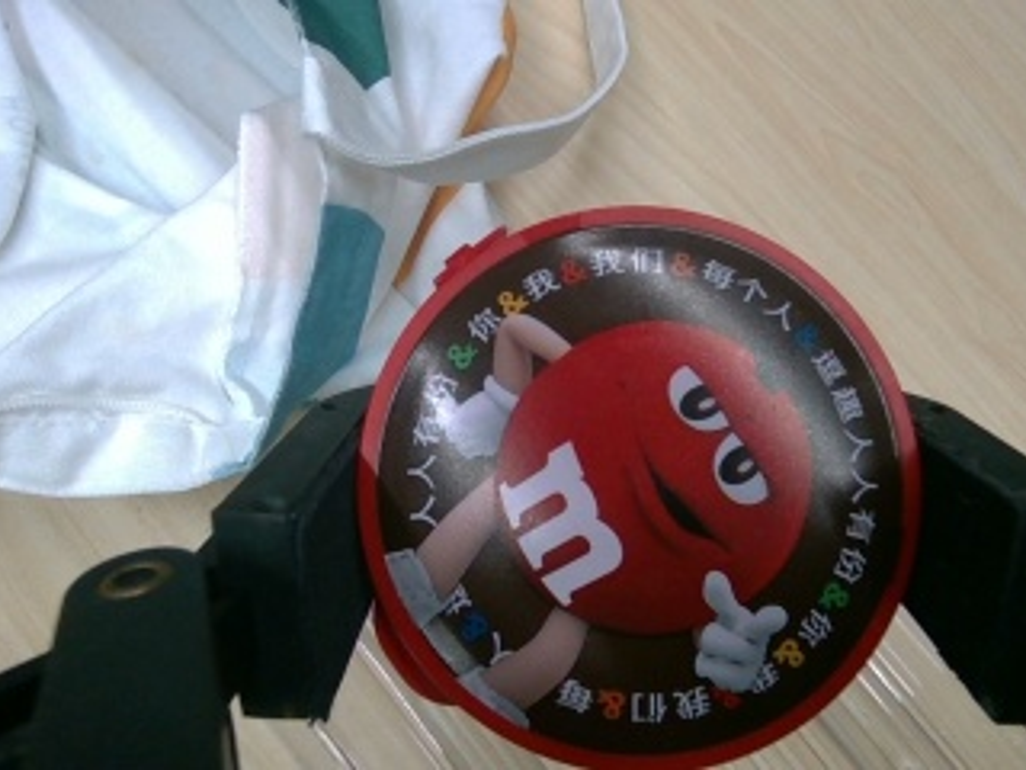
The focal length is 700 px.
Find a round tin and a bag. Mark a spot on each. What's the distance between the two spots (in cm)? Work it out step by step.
Round tin: pixel (639, 482), depth: about 7.7 cm
Bag: pixel (168, 165), depth: about 29.0 cm
Offset across the image: about 20.1 cm
Depth offset = 29.0 - 7.7 = 21.3 cm
Total distance = sqrt(offset across the image^2 + depth offset^2) = sqrt(20.1^2 + 21.3^2) = 29.3 cm
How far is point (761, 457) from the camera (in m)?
0.078
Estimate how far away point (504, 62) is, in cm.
24.6
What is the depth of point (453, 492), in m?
0.077
